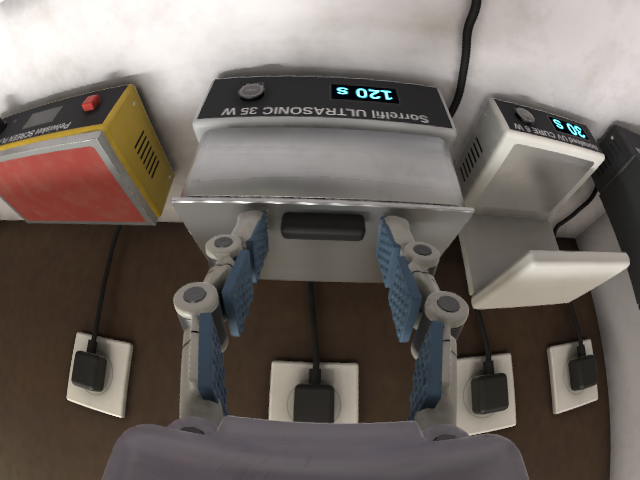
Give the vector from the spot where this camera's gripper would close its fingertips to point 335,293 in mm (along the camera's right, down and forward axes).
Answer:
(15, 51, 189)

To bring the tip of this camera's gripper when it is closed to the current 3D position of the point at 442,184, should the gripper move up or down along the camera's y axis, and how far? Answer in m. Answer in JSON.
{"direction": "up", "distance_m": 0.034}

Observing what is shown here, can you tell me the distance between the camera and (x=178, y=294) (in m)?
0.093

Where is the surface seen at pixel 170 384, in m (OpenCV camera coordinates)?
(-0.153, 0.148, 0.273)

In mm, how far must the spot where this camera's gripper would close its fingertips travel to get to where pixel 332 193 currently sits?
28

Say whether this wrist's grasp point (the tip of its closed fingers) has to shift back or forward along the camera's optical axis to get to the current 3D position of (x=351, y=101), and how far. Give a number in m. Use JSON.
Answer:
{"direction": "forward", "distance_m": 0.035}

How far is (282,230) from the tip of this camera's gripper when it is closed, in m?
0.021

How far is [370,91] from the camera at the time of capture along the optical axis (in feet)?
0.594

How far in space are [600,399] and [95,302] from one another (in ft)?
2.154

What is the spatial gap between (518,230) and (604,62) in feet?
0.560

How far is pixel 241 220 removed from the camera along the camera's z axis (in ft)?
0.456

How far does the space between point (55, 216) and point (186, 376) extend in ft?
0.947

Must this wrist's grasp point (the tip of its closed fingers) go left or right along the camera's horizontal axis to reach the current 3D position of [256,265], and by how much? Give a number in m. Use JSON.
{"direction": "left", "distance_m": 0.028}

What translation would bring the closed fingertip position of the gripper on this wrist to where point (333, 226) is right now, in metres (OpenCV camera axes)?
(0.005, -0.011, 0.003)

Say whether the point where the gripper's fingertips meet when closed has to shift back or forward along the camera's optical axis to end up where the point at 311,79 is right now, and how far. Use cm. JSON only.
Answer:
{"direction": "forward", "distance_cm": 4.7}

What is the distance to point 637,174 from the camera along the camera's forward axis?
16.4 centimetres

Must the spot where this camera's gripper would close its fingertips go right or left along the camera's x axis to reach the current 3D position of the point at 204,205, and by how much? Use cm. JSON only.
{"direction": "left", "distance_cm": 5.7}

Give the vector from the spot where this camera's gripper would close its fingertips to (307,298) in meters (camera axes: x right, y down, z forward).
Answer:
(-0.014, 0.056, 0.186)

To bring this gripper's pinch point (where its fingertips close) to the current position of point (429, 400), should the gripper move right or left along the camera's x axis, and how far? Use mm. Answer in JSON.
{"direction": "right", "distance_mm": 26}

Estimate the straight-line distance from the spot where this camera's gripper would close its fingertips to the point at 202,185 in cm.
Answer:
6.8
